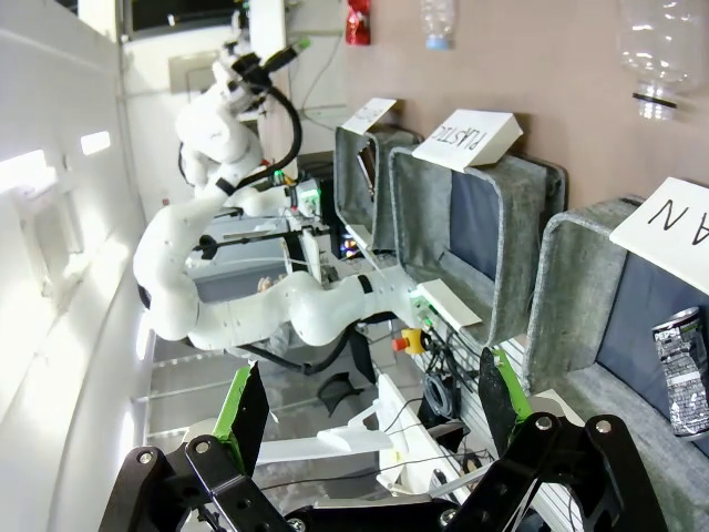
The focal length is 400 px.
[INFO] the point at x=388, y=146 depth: 0.68 m
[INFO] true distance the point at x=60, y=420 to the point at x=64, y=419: 0.07 m
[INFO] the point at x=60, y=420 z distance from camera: 1.89 m
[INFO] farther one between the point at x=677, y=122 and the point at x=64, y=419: the point at x=64, y=419
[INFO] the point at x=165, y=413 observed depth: 3.51 m
